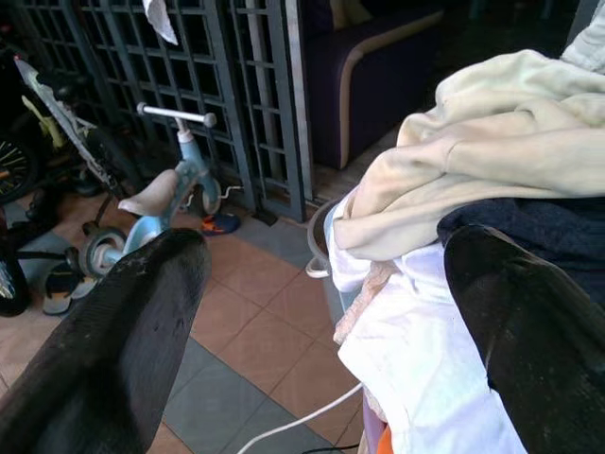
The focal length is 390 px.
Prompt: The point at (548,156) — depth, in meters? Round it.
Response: 0.18 m

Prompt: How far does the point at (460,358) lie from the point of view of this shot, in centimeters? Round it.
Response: 20 cm

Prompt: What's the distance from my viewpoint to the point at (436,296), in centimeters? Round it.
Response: 22 cm

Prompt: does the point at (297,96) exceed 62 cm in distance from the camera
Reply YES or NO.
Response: YES

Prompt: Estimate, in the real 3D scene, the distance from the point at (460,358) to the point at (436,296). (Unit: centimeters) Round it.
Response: 4 cm

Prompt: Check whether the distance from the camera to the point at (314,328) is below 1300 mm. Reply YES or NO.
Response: YES

